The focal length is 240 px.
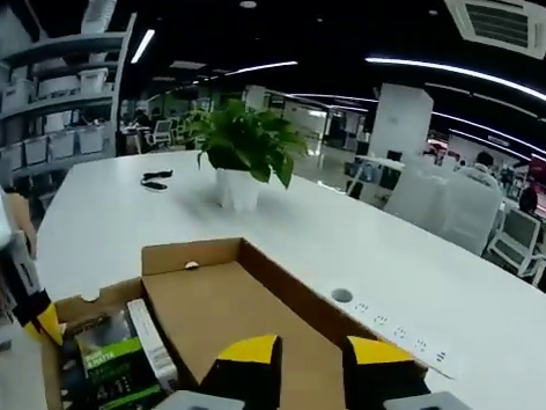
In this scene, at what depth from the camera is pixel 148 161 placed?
4.407ft

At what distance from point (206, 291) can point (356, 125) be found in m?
5.336

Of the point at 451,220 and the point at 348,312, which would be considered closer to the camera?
the point at 348,312

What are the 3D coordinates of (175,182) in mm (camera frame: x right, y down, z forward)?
(-418, -101, 978)

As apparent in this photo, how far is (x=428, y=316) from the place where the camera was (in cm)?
35.5

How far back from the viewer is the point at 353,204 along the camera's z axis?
953 millimetres

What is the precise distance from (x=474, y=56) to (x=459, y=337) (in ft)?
11.281

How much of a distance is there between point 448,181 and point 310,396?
0.981 metres

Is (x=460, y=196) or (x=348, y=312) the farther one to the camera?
(x=460, y=196)

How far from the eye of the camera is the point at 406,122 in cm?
437.1

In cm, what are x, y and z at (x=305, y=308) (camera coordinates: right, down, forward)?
(3.7, 12.2, 26.7)

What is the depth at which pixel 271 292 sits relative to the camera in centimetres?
31.1

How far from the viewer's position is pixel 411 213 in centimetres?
91.7

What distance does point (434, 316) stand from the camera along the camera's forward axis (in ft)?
1.156

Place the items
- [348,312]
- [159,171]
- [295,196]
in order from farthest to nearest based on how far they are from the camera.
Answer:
1. [159,171]
2. [295,196]
3. [348,312]

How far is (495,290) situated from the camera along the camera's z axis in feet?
1.391

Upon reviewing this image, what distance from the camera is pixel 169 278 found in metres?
0.280

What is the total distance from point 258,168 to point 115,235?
41.9cm

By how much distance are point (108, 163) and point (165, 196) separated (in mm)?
832

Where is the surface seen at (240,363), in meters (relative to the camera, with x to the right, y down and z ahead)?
(-0.014, 0.057, 0.075)

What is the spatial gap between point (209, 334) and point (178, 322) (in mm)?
34

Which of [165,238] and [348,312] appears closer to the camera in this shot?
[348,312]

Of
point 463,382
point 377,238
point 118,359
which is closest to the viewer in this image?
point 118,359
